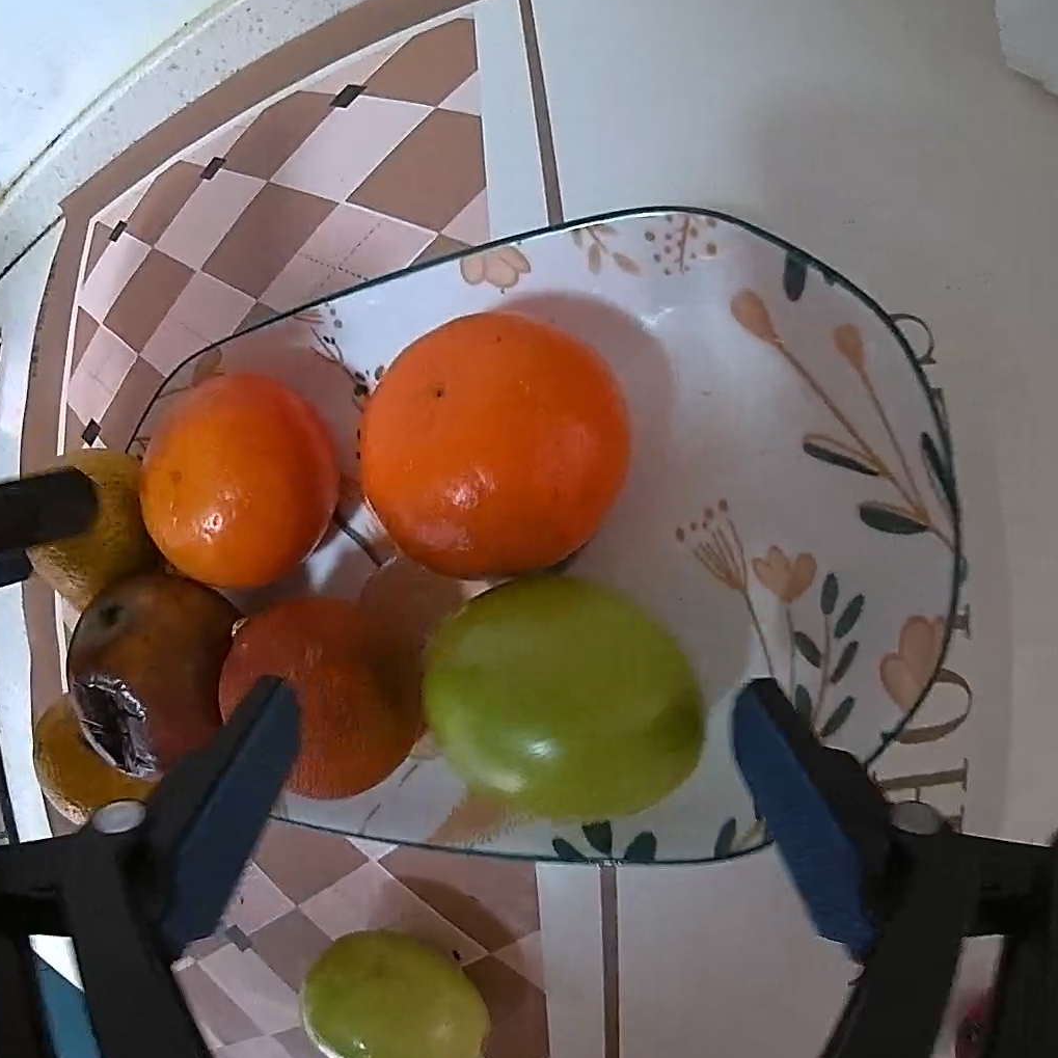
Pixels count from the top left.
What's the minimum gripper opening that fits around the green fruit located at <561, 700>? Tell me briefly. To fit around the green fruit located at <561, 700>, the fingers should spread 0.052 m.
